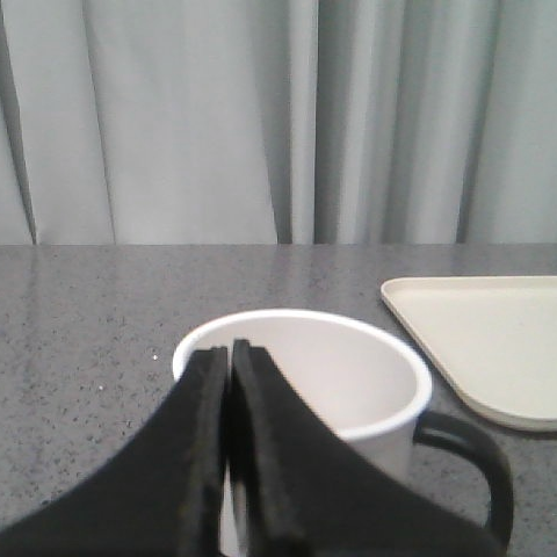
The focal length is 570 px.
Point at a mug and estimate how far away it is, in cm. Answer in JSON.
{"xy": [357, 376], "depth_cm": 24.5}
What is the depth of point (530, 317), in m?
0.465
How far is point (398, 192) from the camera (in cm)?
69.6
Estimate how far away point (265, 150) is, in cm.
64.0
